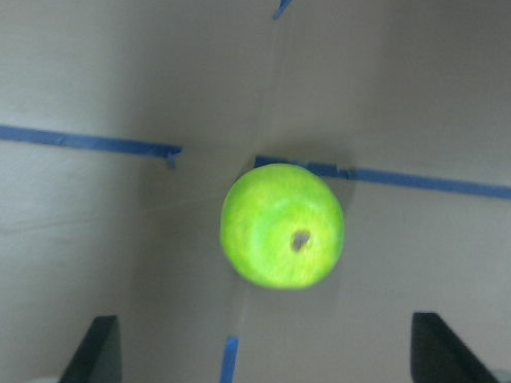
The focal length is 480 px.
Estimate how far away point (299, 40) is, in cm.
32.0
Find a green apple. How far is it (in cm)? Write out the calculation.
Pixel: (280, 218)
Opposite edges: (282, 164), (282, 288)
Size in pixels = 288 − 164 = 124 px
True size ≈ 7.6 cm
Depth = focal length × true size / size in pixels = 480 × 7.6 / 124 = 29.4 cm
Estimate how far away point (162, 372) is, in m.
0.36
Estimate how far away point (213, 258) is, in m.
0.34
